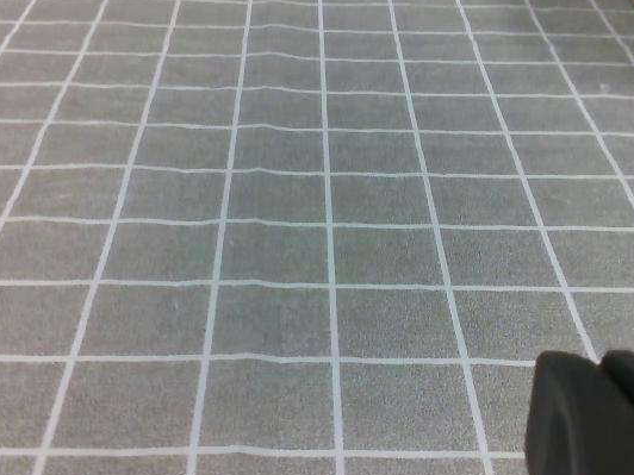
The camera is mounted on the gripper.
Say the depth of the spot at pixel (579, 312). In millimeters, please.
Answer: Approx. 342 mm.
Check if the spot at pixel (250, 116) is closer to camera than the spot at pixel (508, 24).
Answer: Yes.
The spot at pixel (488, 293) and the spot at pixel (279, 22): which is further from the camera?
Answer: The spot at pixel (279, 22).
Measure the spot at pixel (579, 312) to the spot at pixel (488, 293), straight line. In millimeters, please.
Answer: Approx. 43 mm.
